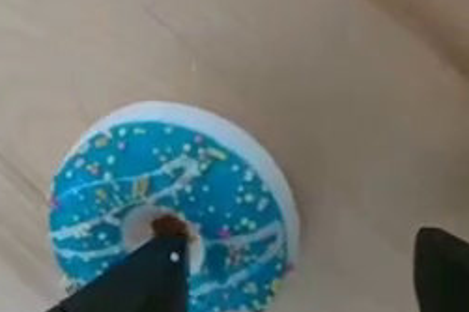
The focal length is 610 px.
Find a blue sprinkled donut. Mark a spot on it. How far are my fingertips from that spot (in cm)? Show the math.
Where the fingertips would meet: pixel (321, 257), depth ≈ 10.9 cm
Blue sprinkled donut: pixel (161, 161), depth ≈ 10.3 cm
Ahead = object depth − fingertip depth = 10.3 − 10.9 = -0.6 cm
Right of the fingertips ≈ -2.7 cm
Down from the fingertips ≈ -1.7 cm
Total distance = √(ahead² + right² + down²) = √((-0.6)² + (-2.7)² + (-1.7)²) = 3.2 cm
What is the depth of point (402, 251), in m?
0.120
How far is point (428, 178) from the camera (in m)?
0.114
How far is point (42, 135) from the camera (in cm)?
13.0
